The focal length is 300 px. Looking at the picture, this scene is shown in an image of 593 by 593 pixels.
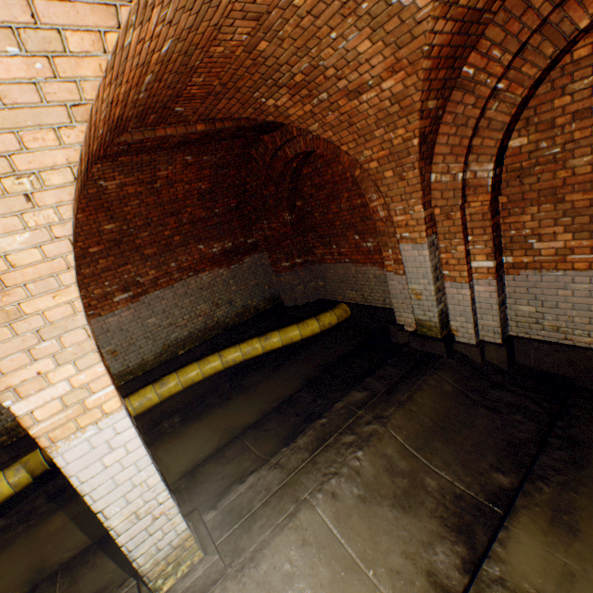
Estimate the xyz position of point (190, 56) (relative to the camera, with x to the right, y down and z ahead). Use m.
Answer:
(-0.95, -2.15, 2.65)

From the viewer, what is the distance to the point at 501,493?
2.96 metres

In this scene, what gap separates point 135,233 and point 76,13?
559 cm

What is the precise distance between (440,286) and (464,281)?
38 cm

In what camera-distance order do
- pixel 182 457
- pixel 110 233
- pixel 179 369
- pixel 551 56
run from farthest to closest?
pixel 179 369 > pixel 110 233 > pixel 182 457 > pixel 551 56

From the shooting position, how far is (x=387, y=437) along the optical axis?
3605mm

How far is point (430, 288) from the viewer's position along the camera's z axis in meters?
4.48

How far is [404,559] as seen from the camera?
267 centimetres

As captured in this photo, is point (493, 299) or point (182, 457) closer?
point (493, 299)

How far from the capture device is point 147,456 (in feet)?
7.50

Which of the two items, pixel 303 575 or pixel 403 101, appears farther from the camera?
pixel 403 101

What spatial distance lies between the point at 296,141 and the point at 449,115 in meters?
3.10

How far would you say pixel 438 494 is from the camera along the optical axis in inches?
121

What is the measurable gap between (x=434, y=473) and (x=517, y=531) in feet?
2.55

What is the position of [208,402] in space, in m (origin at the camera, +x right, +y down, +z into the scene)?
(-1.84, 2.23, 6.23)

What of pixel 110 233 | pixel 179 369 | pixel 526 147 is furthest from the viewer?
pixel 179 369

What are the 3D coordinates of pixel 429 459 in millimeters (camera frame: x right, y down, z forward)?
(1531, 1872, 3414)

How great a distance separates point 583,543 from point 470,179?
12.5ft

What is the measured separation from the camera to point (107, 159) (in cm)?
454

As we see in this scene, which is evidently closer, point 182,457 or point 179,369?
point 182,457

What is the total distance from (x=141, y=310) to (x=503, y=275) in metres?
6.93

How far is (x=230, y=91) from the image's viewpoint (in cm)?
361

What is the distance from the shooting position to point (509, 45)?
2.92 metres
